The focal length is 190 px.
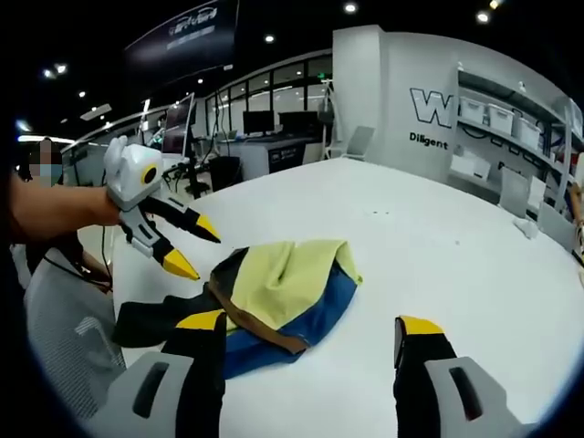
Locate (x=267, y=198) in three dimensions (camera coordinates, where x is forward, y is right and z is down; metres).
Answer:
(0.550, -0.102, -0.086)

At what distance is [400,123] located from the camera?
79.91 inches

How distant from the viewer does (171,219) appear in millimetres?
225

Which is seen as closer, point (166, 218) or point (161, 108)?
point (166, 218)

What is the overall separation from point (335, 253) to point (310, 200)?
1.044 ft

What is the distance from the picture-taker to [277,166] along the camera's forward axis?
2.231 metres

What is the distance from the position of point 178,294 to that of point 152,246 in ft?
0.348

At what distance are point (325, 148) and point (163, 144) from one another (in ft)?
7.062

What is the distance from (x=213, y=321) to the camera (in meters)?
0.088

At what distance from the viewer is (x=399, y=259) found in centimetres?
31.4

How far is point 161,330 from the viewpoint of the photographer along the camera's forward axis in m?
0.166

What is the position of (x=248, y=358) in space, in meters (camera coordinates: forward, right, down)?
(0.161, -0.056, 0.135)

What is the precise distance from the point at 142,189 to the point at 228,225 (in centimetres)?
25.5

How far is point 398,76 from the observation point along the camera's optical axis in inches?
67.19

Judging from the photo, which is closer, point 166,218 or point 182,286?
point 166,218

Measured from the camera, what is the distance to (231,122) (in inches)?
186.49

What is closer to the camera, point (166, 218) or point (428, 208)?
point (166, 218)

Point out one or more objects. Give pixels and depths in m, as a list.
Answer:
- garment (283, 278): 0.220 m
- table (438, 246): 0.341 m
